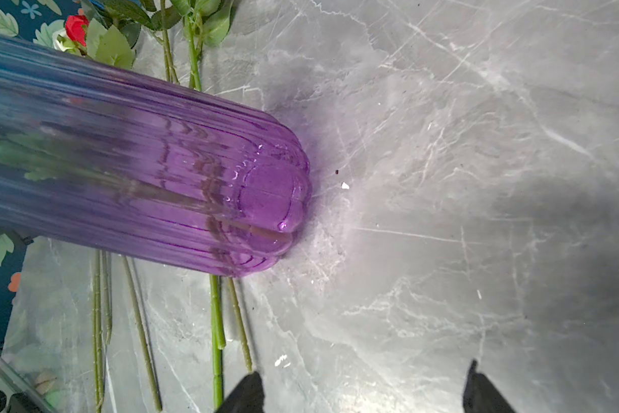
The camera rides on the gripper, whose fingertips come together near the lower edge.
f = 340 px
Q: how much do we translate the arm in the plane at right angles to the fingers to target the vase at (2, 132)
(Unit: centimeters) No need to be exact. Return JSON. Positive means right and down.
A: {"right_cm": -14, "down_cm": -5}
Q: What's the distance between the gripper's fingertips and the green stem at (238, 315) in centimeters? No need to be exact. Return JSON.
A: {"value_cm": 18}
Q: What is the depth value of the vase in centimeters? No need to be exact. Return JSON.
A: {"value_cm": 14}
